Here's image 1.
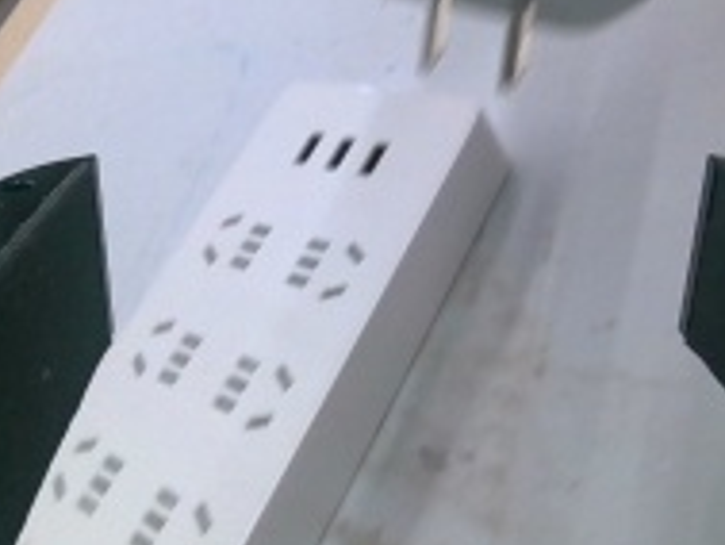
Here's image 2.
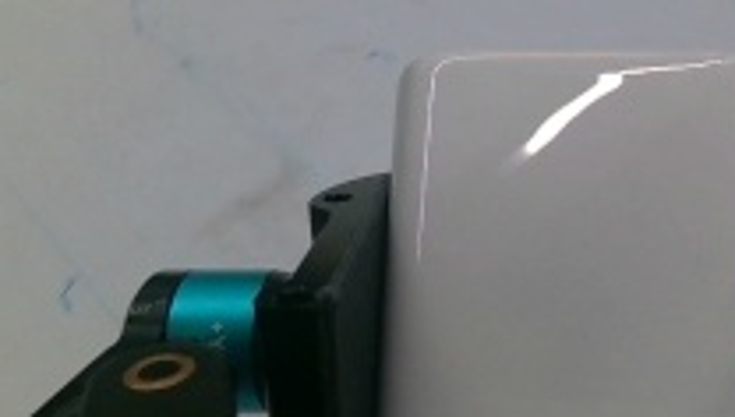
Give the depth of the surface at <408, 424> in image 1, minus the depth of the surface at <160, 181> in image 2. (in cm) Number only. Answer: 4.0
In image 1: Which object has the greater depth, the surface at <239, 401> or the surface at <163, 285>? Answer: surface at <163, 285>
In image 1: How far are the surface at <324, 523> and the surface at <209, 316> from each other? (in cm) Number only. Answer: 7.0
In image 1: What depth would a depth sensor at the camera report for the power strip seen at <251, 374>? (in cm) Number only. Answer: 23.8
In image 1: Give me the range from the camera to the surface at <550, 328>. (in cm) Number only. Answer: 23.9
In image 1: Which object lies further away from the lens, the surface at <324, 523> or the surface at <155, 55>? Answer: surface at <155, 55>
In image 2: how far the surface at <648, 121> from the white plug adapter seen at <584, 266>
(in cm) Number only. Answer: 2.1
